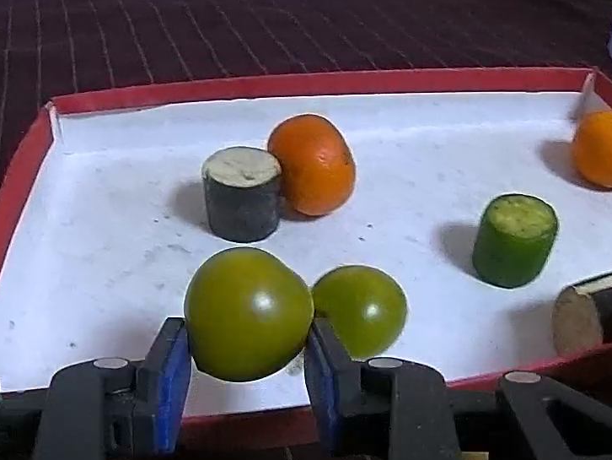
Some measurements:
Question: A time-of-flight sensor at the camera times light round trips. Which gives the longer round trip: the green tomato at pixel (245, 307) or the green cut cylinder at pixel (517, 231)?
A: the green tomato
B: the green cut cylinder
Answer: B

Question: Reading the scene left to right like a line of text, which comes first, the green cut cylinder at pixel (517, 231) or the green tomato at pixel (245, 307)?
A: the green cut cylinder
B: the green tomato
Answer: B

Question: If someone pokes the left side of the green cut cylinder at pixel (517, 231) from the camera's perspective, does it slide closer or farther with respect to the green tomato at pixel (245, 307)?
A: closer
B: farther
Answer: B

